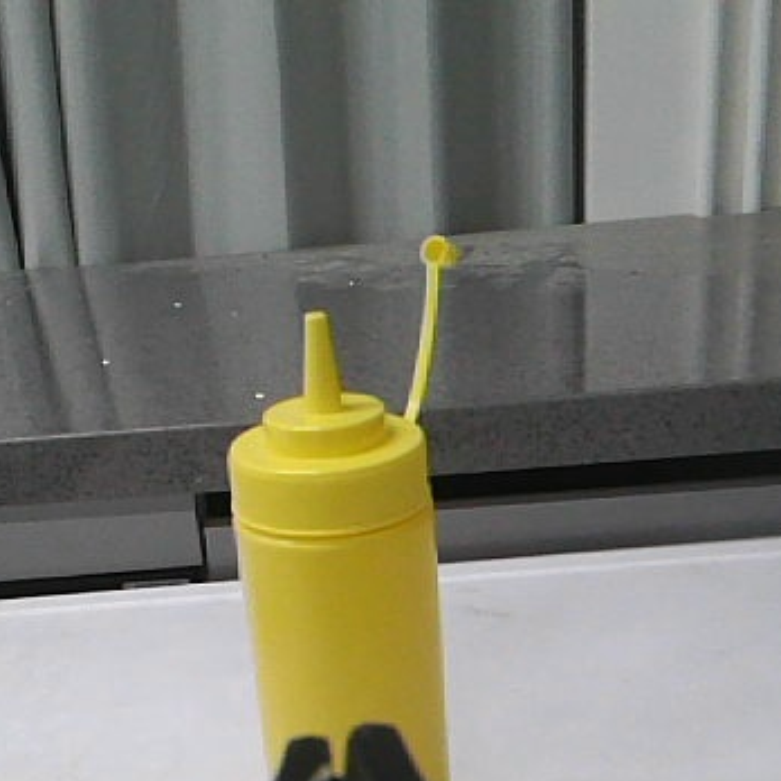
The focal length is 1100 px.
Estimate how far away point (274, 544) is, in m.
0.321
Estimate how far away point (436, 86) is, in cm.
112.4
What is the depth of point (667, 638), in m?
0.531
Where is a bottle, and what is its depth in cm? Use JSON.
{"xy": [331, 584], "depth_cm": 32.1}
